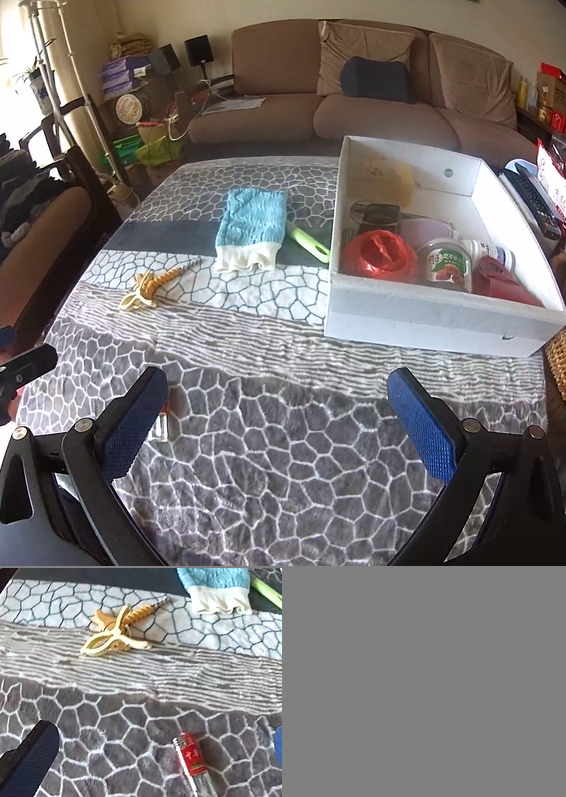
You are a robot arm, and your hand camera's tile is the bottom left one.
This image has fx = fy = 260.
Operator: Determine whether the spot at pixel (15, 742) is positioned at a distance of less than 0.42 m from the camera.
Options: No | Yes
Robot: Yes
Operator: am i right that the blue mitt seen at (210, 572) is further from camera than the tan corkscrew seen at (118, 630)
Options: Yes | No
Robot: Yes
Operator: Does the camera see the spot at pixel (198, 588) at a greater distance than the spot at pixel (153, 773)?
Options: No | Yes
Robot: Yes
